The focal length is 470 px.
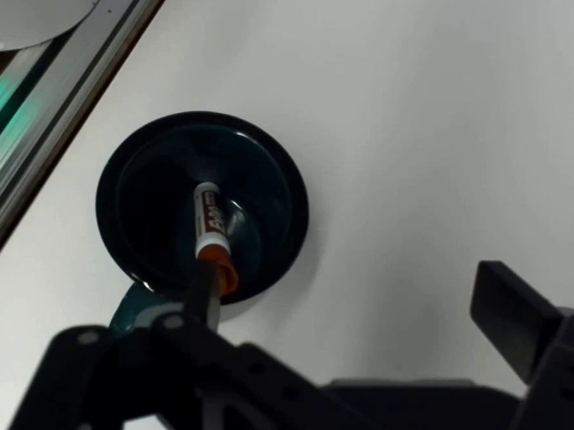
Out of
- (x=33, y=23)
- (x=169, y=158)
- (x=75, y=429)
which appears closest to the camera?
(x=75, y=429)

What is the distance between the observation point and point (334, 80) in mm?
387

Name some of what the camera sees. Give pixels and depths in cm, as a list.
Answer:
- red marker [211, 222]: 24.2 cm

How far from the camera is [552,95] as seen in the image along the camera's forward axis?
0.42 meters

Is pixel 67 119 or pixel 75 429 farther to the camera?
pixel 67 119

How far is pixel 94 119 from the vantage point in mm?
333

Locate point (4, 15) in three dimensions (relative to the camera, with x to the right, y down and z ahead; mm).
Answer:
(-168, -119, 274)

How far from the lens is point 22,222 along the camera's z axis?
29.7cm

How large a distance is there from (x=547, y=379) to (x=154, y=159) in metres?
0.21

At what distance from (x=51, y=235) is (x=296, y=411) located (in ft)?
0.88

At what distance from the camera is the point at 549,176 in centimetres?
39.2

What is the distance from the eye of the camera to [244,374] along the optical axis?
3.47 inches

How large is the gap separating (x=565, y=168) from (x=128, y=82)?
350 mm

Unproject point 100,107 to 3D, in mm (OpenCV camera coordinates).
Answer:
(-135, -78, 337)

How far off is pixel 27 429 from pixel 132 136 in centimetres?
17.8

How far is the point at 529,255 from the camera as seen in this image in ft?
1.18

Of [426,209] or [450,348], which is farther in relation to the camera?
[426,209]

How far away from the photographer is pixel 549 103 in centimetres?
42.0
